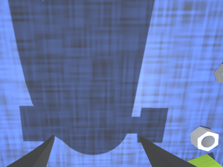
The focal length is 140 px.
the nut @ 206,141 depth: 153 millimetres.
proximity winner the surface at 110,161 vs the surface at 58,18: The surface at 58,18.
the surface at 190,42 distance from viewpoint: 135 millimetres.
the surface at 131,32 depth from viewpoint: 125 millimetres.
